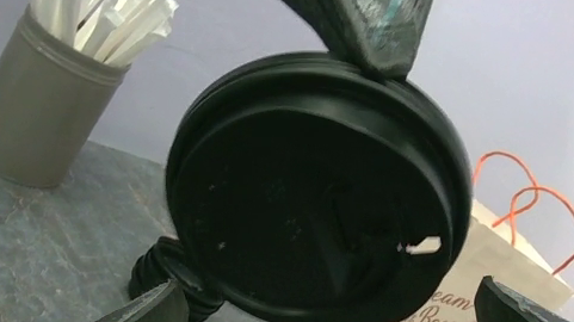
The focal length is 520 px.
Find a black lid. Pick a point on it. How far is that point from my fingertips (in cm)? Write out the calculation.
Where the fingertips would meet: at (329, 292), depth ≈ 15.0 cm
Black lid: at (318, 166), depth ≈ 12.3 cm
Ahead = object depth - fingertip depth = 12.3 - 15.0 = -2.7 cm
Right of the fingertips ≈ -0.3 cm
Down from the fingertips ≈ -3.3 cm
Distance = √(ahead² + right² + down²) = √((-2.7)² + (-0.3)² + (-3.3)²) = 4.3 cm
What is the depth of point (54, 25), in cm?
46.4
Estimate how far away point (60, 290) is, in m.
0.453
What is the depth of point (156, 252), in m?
0.497
